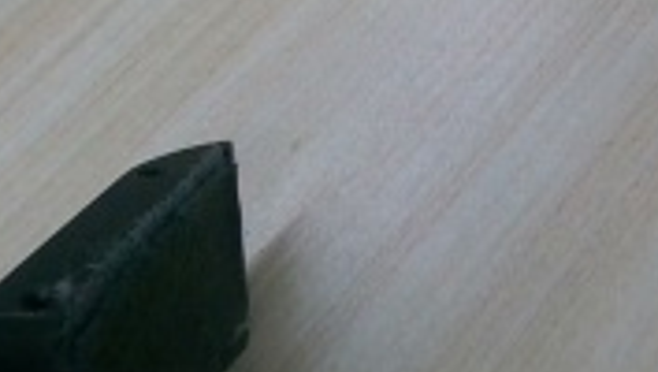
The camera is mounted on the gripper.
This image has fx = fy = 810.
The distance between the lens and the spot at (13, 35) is 132 mm.
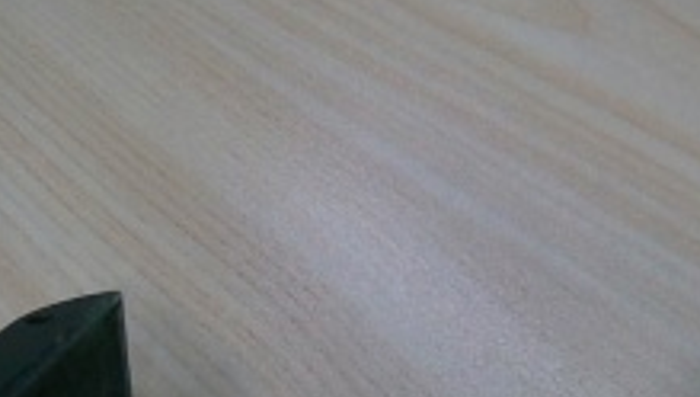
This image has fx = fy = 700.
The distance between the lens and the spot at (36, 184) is 121 mm.
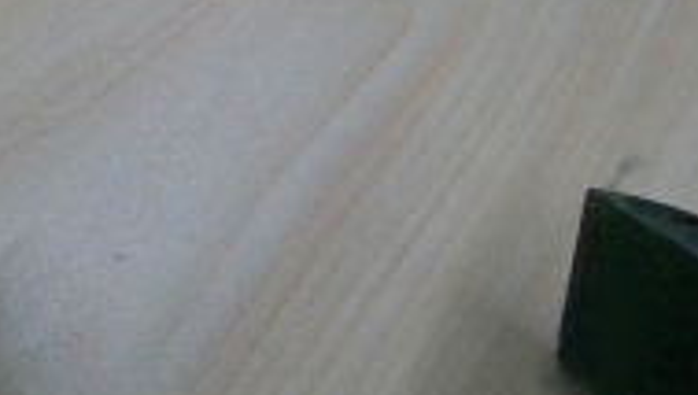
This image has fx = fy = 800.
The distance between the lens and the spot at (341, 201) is 115 mm.
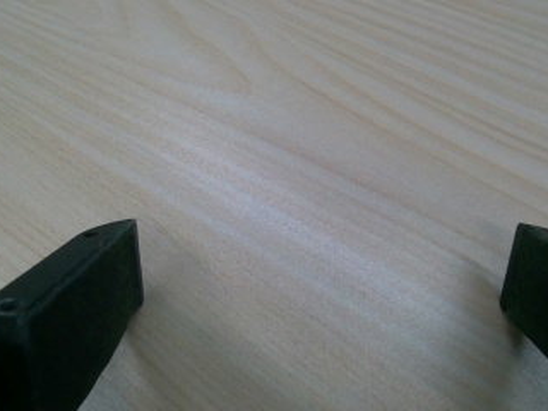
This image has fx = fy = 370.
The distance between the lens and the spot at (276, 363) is 89 mm.
